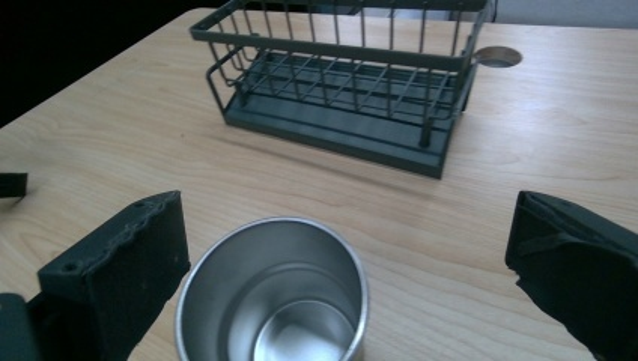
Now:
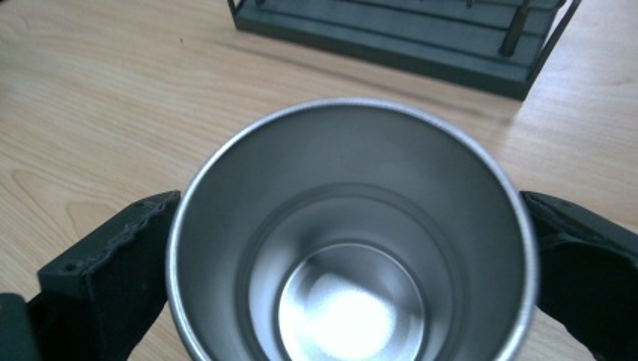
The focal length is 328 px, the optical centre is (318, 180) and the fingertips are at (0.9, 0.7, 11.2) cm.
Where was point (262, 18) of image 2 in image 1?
[245, 117]
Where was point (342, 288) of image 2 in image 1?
[301, 335]
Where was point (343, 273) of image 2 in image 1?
[302, 323]
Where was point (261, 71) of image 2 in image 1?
[244, 160]
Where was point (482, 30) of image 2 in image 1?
[406, 126]
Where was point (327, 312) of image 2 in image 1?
[289, 354]
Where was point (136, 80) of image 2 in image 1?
[146, 171]
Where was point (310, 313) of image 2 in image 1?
[274, 355]
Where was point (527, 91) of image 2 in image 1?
[440, 172]
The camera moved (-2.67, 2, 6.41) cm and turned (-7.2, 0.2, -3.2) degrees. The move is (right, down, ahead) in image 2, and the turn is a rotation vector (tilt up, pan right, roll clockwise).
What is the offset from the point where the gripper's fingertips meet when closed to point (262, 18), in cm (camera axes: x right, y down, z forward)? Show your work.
Same point in image 1: (245, 117)
Lens distortion: small
Corrected for the turn = (245, 117) rotated by (7.2, -0.2, 3.2) degrees = (246, 69)
Parallax in y = 69 - 18 = 51 px
Pixels from centre = 69 - 180 = -111 px
Depth = (focal length · move down - pixels from centre · move ahead) / parallax = (328 · 2 - (-111) · 6.41) / 51 = (656 - (-711.51)) / 51 = 1367.51 / 51 = 26.8 cm
Right of the camera = (x - centre x) · depth / focal length = (262 - 318) · 26.8 / 328 = -4.6 cm
Down from the camera = (y - centre y) · depth / focal length = (18 - 180) · 26.8 / 328 = -13.2 cm
From the fingertips = (right, down, depth) - fingertips = (-4.6, -13.2, 26.8) - (0.9, 0.7, 11.2) = (-5.5, -13.9, 15.6) cm
Between the fingers? no
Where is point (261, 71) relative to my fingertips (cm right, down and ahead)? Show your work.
Same point in image 1: (244, 160)
Lens distortion: small
Corrected for the turn = (244, 160) rotated by (7.2, -0.2, 3.2) degrees = (244, 114)
Parallax in y = 114 - 71 = 43 px
Pixels from centre = 114 - 180 = -66 px
Depth = (focal length · move down - pixels from centre · move ahead) / parallax = (328 · 2 - (-66) · 6.41) / 43 = (656 - (-423.06)) / 43 = 1079.06 / 43 = 25.1 cm
Right of the camera = (x - centre x) · depth / focal length = (261 - 318) · 25.1 / 328 = -4.4 cm
Down from the camera = (y - centre y) · depth / focal length = (71 - 180) · 25.1 / 328 = -8.3 cm
From the fingertips = (right, down, depth) - fingertips = (-4.4, -8.3, 25.1) - (0.9, 0.7, 11.2) = (-5.3, -9.0, 13.9) cm
Between the fingers? no
